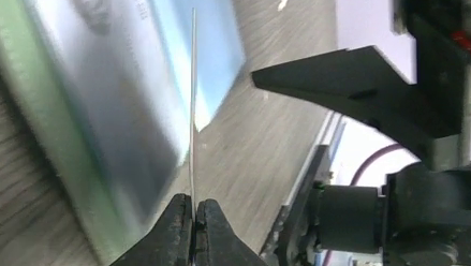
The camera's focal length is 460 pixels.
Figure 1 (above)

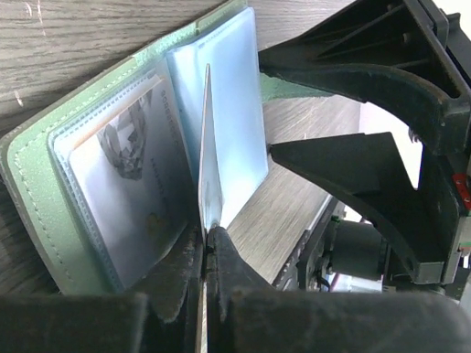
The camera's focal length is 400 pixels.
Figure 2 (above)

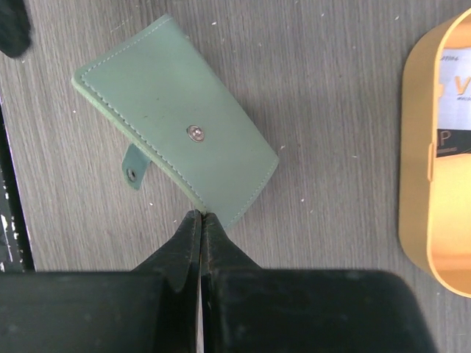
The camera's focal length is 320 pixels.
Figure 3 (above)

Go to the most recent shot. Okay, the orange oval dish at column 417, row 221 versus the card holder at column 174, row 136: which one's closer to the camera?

card holder

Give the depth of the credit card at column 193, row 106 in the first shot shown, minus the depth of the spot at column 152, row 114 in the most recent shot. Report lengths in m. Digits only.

0.072

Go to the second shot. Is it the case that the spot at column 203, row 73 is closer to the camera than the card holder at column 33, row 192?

No.

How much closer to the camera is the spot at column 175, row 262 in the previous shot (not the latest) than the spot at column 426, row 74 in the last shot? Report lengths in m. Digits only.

0.108

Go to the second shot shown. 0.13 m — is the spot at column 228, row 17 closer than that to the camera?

No.

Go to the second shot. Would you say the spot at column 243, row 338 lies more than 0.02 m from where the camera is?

Yes.

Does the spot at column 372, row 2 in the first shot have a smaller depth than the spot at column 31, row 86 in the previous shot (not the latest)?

No.

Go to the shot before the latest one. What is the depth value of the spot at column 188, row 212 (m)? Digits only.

0.158

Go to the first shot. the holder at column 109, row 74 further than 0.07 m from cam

Yes.

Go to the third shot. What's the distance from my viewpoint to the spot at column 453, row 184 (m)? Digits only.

0.254

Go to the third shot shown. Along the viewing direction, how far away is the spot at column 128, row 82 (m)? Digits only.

0.128

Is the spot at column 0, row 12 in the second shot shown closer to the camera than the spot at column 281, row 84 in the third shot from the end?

Yes.

